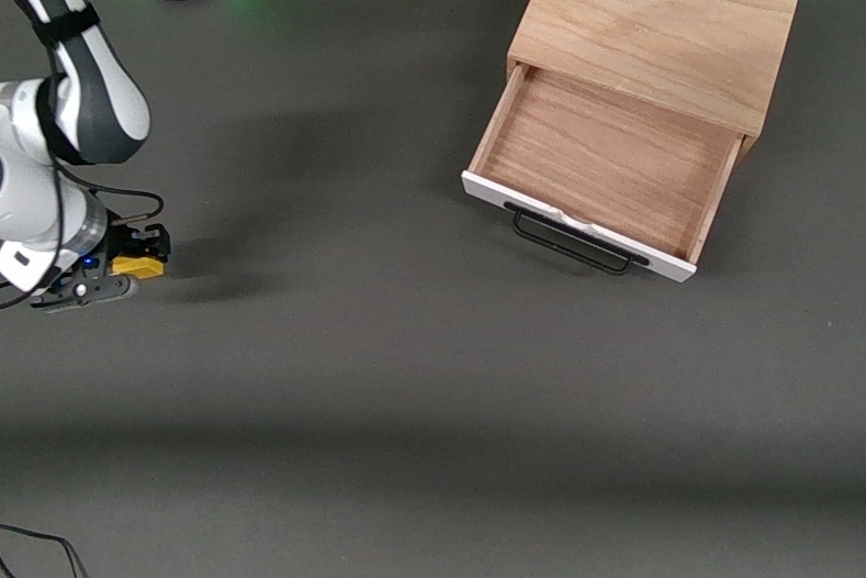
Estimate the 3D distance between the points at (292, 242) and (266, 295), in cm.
9.0
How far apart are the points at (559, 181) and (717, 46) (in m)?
0.27
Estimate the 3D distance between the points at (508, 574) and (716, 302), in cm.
47.0
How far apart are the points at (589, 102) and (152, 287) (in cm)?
70.6
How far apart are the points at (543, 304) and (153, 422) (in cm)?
58.0
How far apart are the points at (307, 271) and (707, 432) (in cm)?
61.6
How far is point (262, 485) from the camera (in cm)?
98.4
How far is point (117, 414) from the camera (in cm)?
101.6
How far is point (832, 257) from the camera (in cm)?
105.5
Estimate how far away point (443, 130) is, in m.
1.16
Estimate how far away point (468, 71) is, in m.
1.19
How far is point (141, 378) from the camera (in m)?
1.03
